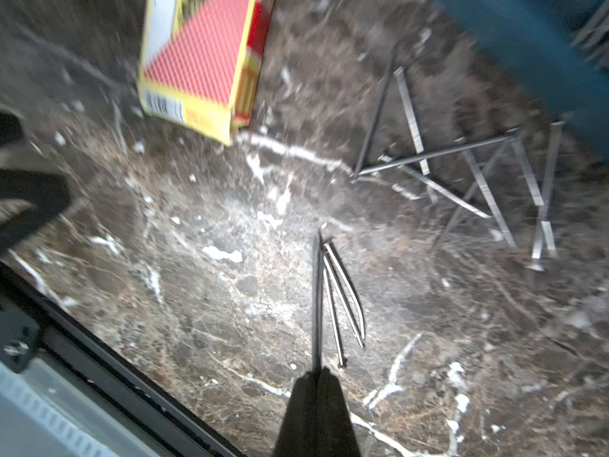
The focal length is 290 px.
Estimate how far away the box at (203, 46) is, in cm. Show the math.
Real size ≈ 7.1 cm
Edge pixels: (143, 39), (262, 53)
Size in the image = sqrt((262 - 143)^2 + (53 - 39)^2) = 120 px
Depth = focal length * real size / size in the image = 290 * 7.1 / 120 = 17.2 cm
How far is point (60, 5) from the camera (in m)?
0.196
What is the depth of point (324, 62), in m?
0.171
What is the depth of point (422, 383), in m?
0.202
